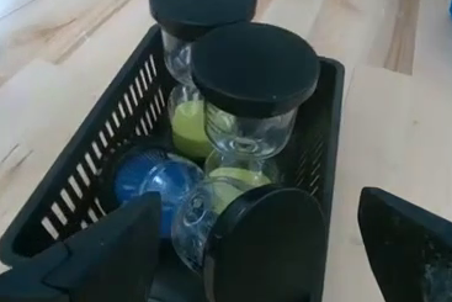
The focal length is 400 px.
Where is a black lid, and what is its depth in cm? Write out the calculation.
Pixel: (255, 63)
Opposite edges: (192, 70), (318, 70)
Span in the image = 318 - 192 = 126 px
True span ≈ 4.3 cm
Depth = focal length · true span / span in the image = 400 · 4.3 / 126 = 13.7 cm
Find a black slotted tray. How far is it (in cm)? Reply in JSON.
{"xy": [72, 199], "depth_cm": 17.0}
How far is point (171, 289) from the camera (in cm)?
18.3
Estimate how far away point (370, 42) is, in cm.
33.6
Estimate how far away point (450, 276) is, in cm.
7.0
